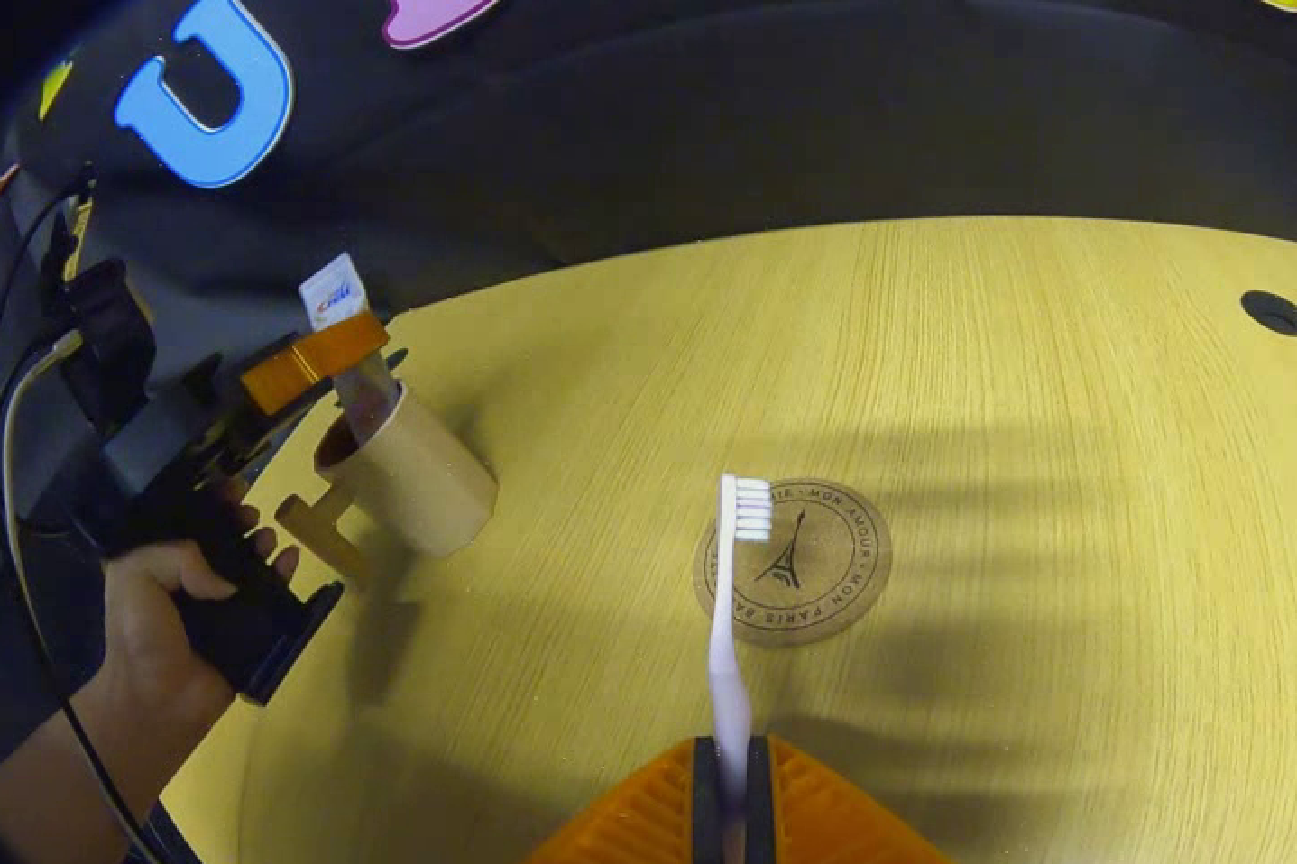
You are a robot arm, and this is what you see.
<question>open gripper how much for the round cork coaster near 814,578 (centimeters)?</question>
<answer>about 6.9 cm</answer>
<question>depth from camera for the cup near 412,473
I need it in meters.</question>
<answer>about 0.292 m</answer>
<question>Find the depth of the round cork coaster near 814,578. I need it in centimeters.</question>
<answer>about 24.2 cm</answer>
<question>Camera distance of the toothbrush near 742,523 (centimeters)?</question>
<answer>about 17.7 cm</answer>
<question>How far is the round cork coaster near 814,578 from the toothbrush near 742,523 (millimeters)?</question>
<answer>about 79 mm</answer>
